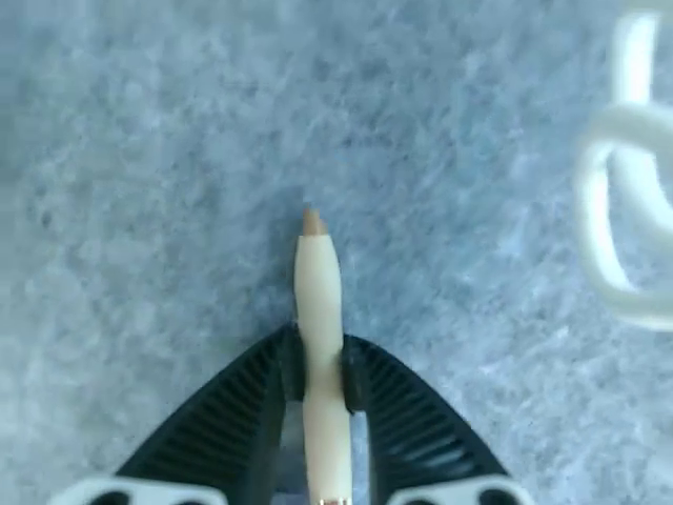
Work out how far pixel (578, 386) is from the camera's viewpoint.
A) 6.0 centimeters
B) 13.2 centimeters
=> B)
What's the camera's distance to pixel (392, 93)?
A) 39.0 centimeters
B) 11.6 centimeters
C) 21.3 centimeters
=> B)
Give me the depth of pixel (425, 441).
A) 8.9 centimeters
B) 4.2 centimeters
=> A)
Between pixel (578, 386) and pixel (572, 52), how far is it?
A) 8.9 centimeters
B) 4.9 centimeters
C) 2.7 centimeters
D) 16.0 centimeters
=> A)
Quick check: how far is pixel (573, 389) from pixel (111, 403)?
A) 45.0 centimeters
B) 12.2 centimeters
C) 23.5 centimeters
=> B)
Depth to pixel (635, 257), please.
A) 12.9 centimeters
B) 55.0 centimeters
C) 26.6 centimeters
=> A)
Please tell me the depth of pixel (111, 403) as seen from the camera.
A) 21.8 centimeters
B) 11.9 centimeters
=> B)
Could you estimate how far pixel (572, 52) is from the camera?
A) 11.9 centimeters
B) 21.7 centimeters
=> A)
